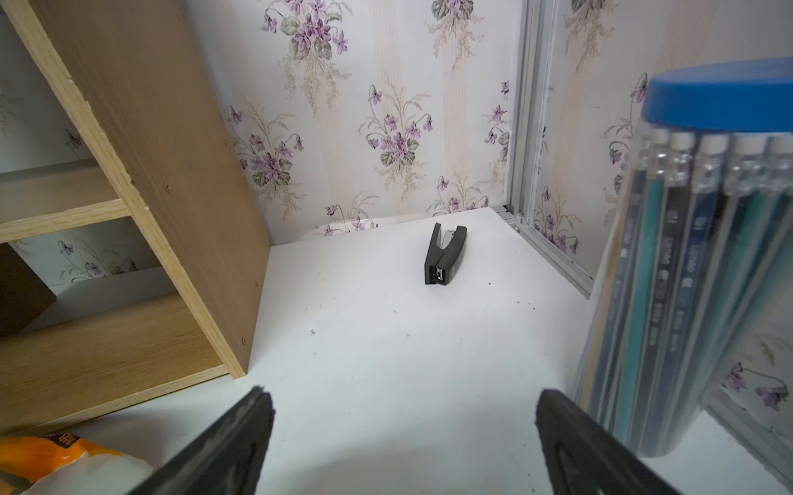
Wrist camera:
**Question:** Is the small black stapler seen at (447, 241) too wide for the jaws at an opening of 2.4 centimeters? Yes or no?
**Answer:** yes

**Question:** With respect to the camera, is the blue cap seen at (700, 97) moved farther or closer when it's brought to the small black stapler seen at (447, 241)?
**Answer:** farther

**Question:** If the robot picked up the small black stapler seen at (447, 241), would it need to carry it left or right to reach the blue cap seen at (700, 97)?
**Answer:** right

